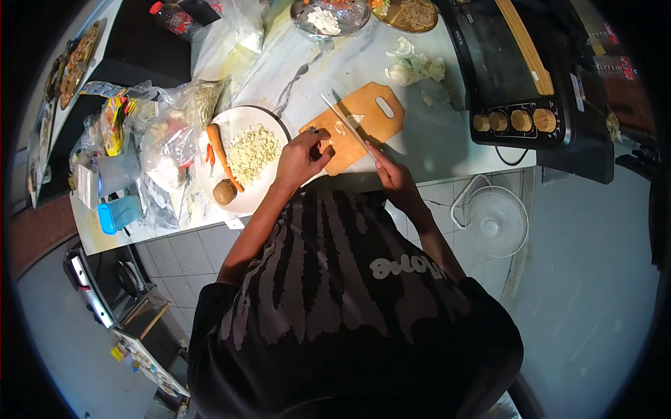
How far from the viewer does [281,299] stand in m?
0.202

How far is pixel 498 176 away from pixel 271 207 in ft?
6.049

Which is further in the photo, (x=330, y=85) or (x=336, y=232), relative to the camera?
(x=330, y=85)

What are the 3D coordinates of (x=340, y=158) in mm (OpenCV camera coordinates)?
(4, -129, 473)

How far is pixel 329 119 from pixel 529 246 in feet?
7.128

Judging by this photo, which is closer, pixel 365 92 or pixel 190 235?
pixel 365 92

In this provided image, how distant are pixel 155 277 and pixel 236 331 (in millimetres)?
2433

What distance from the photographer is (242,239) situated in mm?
406

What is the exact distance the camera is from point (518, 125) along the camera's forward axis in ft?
0.863

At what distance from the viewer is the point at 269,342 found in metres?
0.163

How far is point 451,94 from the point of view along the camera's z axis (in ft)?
1.425

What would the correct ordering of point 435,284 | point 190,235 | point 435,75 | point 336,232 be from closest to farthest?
1. point 435,284
2. point 336,232
3. point 435,75
4. point 190,235

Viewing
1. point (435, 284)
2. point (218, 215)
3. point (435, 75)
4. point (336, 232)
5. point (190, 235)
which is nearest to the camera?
point (435, 284)

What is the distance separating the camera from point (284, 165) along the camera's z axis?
1.352 ft

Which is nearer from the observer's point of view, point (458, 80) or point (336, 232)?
point (336, 232)

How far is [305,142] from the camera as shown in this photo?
39.4 cm

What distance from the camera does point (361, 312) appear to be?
0.186 metres

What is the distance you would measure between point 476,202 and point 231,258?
1.524 m

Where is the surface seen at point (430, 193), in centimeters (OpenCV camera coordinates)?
(68.0, -16.9, 148.2)

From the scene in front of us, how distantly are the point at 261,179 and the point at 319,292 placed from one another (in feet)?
1.179

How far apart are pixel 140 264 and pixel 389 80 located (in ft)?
8.995

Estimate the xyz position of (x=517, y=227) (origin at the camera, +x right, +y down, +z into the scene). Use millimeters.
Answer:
(1101, 70, 980)

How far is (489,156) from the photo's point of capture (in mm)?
496
